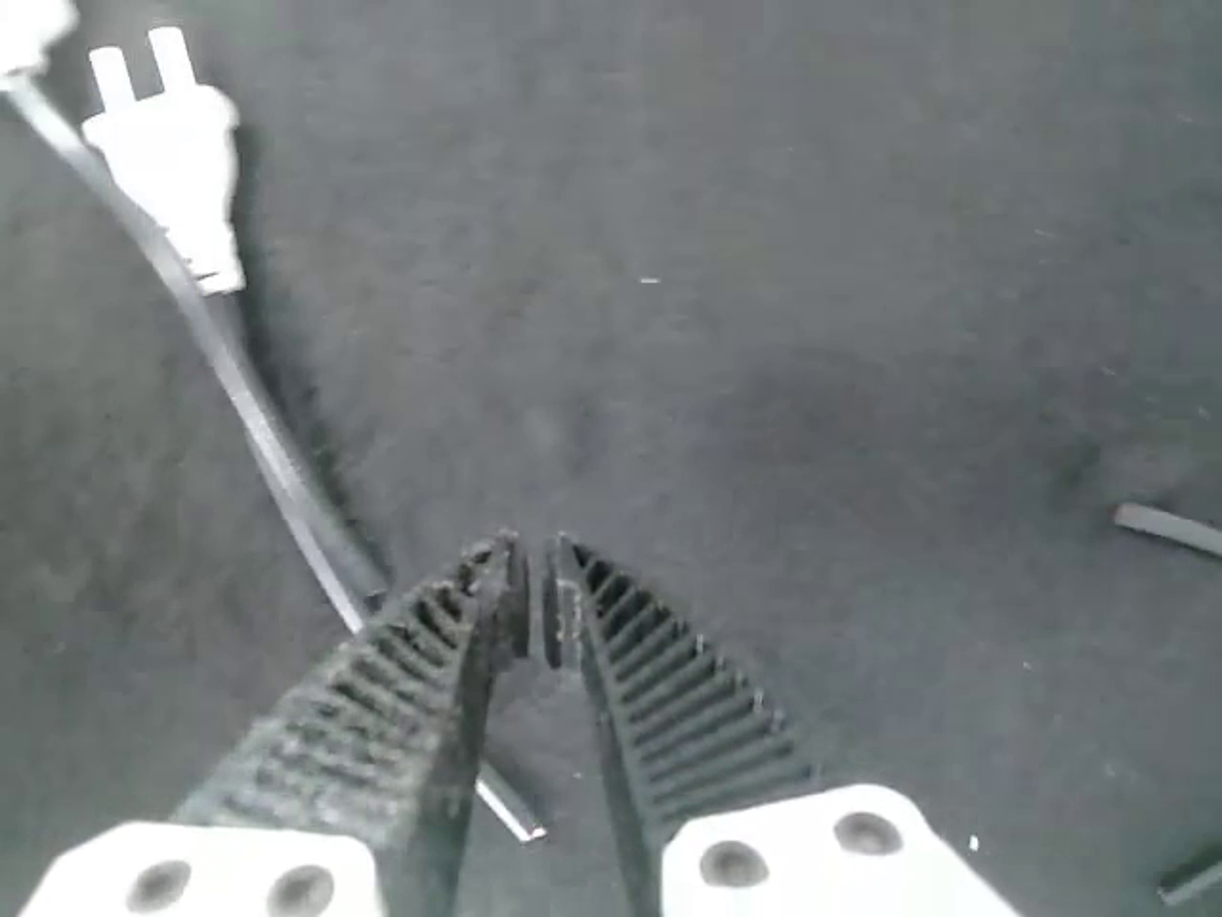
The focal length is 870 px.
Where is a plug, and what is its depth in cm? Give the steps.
Pixel: (167, 142)
Opposite edges: (129, 196), (238, 118)
Size in pixels = √((238 − 129)² + (196 − 118)²) = 134 px
Actual size ≈ 2.7 cm
Distance = focal length × actual size / size in pixels = 870 × 2.7 / 134 = 17.5 cm
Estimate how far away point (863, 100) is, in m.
0.169
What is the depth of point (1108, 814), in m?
0.166
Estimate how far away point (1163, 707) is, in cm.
16.5
